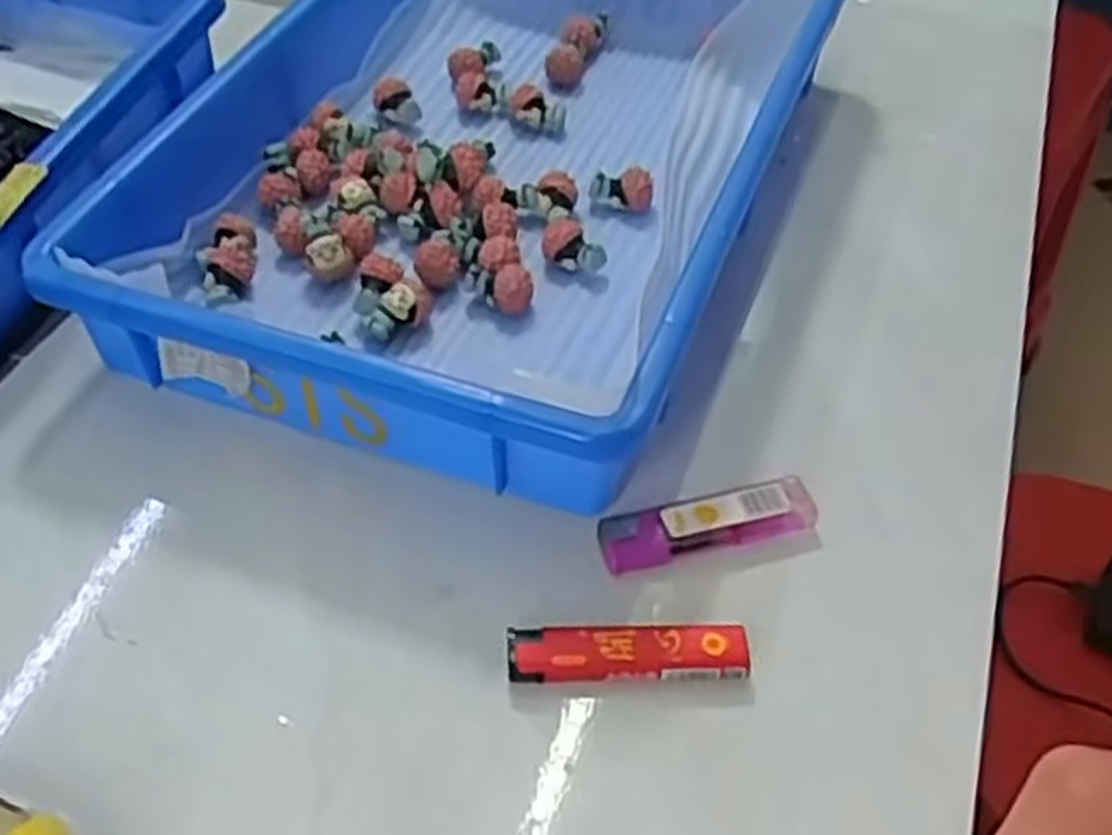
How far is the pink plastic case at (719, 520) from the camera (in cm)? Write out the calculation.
Edge pixels: (599, 548), (812, 499)
Physical size ≈ 7.9 cm
Size in pixels = sqrt((812 - 599)^2 + (548 - 499)^2) = 219 px
Focal length ≈ 1120 px
Depth = focal length * physical size / size in pixels = 1120 * 7.9 / 219 = 40.4 cm
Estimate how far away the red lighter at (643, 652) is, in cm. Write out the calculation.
Edge pixels: (507, 658), (750, 653)
Physical size ≈ 8.1 cm
Size in pixels = sqrt((750 - 507)^2 + (658 - 653)^2) = 243 px
Depth = focal length * physical size / size in pixels = 1120 * 8.1 / 243 = 37.3 cm
